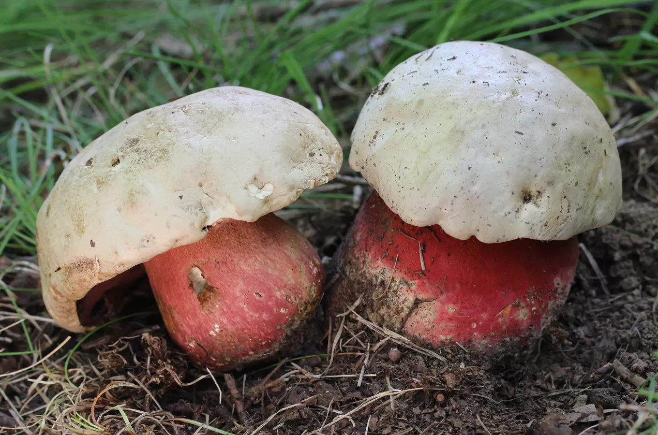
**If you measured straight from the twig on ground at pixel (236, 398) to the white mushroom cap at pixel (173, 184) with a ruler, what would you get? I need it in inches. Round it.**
5 in

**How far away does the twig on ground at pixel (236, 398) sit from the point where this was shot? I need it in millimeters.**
344 mm

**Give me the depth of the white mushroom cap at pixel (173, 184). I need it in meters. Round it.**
0.30 m

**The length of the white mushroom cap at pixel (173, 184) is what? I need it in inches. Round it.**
5 in

